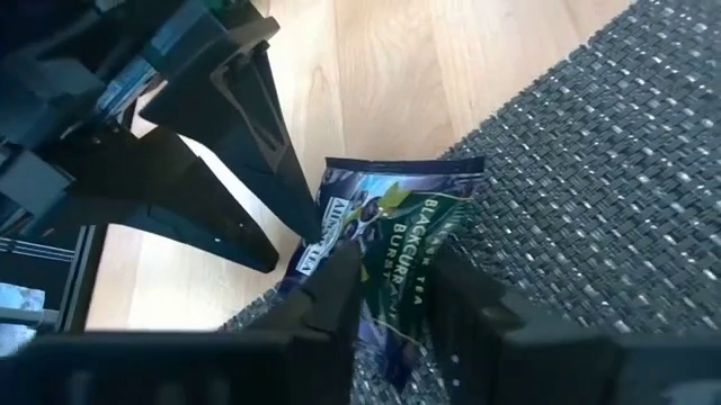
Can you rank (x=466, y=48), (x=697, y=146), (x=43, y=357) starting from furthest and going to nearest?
(x=466, y=48) > (x=697, y=146) > (x=43, y=357)

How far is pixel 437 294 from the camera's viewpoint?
98 millimetres

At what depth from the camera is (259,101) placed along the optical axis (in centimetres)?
12.7

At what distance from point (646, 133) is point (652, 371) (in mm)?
91

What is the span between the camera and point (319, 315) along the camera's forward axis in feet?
0.21

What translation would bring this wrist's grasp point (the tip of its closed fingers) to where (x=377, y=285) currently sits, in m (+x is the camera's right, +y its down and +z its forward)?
(-0.005, 0.007, 0.006)

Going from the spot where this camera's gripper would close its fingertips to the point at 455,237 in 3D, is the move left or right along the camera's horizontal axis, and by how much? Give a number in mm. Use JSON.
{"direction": "right", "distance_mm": 21}

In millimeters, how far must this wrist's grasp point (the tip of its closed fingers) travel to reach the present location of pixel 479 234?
30

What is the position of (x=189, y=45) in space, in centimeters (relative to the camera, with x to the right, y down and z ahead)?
(-4.7, -4.3, 10.0)

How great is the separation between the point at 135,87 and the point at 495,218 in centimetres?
11.9

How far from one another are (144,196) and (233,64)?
0.06 m

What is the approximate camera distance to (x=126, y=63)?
104 millimetres

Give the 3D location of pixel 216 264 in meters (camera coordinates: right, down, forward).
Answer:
(-0.069, 0.030, 0.177)

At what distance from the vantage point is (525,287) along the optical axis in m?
0.10

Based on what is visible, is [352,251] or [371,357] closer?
[352,251]

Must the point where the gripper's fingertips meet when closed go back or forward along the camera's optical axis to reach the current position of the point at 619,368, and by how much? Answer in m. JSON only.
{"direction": "back", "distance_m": 0.069}

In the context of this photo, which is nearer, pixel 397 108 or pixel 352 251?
pixel 352 251

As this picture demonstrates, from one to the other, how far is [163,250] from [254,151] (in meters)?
0.12

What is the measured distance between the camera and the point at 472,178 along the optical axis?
0.12 m

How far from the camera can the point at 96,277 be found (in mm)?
232

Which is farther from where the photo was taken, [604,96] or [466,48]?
[466,48]

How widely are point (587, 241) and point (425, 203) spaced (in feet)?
0.15

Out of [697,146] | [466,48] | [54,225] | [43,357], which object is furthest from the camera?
[466,48]

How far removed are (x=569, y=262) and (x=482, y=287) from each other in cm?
4.1

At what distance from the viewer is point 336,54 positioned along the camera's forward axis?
0.18m

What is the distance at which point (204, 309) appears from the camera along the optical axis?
17.1 cm

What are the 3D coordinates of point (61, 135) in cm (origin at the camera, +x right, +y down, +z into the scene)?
(-9.1, -2.1, 11.0)
